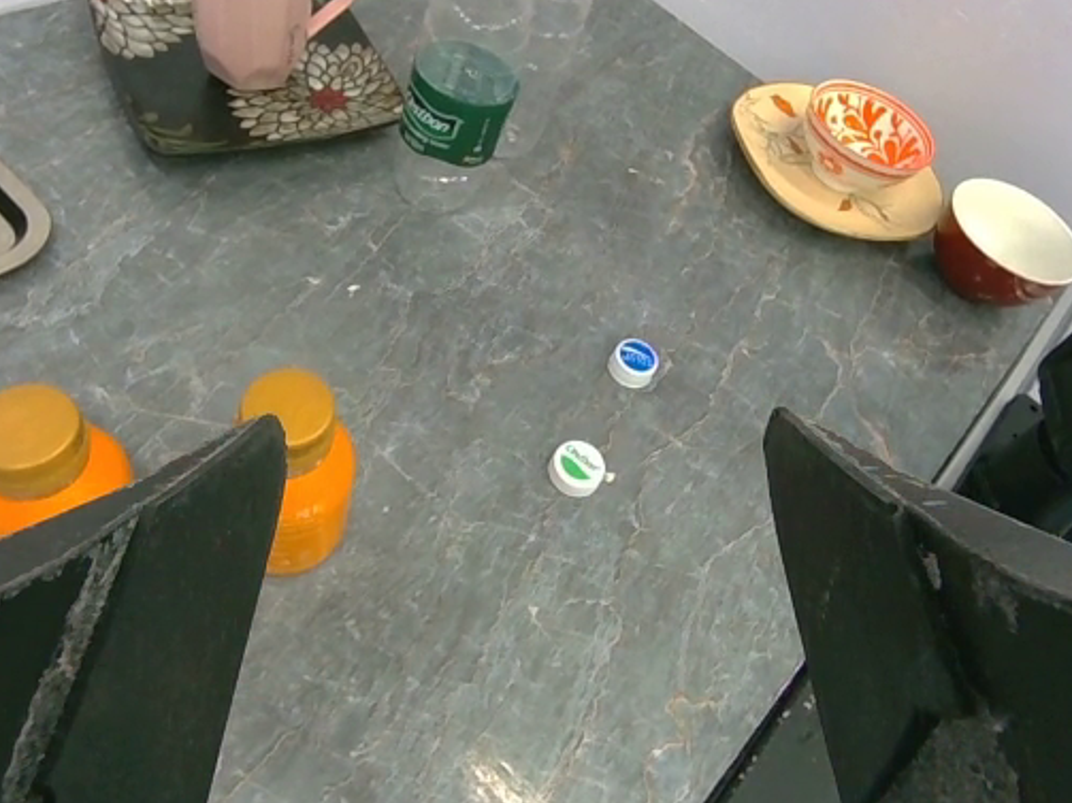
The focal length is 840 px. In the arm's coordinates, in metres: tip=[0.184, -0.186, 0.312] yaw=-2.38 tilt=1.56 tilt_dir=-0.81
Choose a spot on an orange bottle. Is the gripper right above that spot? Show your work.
Orange bottle: at (320, 454)
Spot straight below the gripper: (373, 778)
Offset right in the picture ≈ -0.044 m
Offset up in the picture ≈ 0.106 m
Picture right, in the arm's axes = (cos(yaw), sin(yaw)) = (cos(-2.38), sin(-2.38)) = (-0.724, -0.690)
Picture up, in the arm's axes = (-sin(yaw), cos(yaw)) = (0.690, -0.724)
Move = offset right · picture right + offset up · picture up = -0.044 · (-0.724, -0.690) + 0.106 · (0.690, -0.724) = (0.105, -0.046) m
Goal = tip + move = (0.184, -0.186) + (0.105, -0.046) = (0.289, -0.232) m
Distance to move = √(0.105² + (-0.046)²) = 0.115 m
Lined up (within 0.02 m)? 0.115 ≥ 0.02, so no
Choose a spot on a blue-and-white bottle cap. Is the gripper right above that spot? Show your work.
Blue-and-white bottle cap: at (634, 363)
Spot straight below the gripper: (373, 778)
Offset right in the picture ≈ 0.138 m
Offset up in the picture ≈ 0.251 m
Picture right, in the arm's axes = (cos(yaw), sin(yaw)) = (cos(-2.38), sin(-2.38)) = (-0.724, -0.690)
Picture up, in the arm's axes = (-sin(yaw), cos(yaw)) = (0.690, -0.724)
Move = offset right · picture right + offset up · picture up = 0.138 · (-0.724, -0.690) + 0.251 · (0.690, -0.724) = (0.073, -0.277) m
Goal = tip + move = (0.184, -0.186) + (0.073, -0.277) = (0.257, -0.463) m
Distance to move = √(0.073² + (-0.277)²) = 0.286 m
Lined up (within 0.02 m)? 0.286 ≥ 0.02, so no
